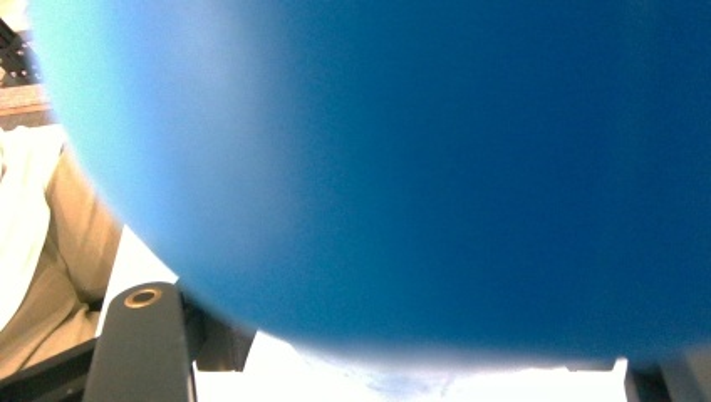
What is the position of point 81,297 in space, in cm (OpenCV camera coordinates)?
(-26.8, 9.5, 35.4)

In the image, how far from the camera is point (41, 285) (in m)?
0.30

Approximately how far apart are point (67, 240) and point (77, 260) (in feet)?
0.07

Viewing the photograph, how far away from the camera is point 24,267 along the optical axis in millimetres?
290

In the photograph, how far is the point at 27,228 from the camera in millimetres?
301

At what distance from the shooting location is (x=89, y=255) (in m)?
0.34

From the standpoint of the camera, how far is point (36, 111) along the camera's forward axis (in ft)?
4.10

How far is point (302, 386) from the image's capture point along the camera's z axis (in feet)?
0.51

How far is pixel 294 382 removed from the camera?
0.508ft

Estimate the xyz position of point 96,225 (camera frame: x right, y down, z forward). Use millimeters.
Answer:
(-243, 23, 340)

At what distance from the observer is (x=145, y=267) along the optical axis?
18.8cm
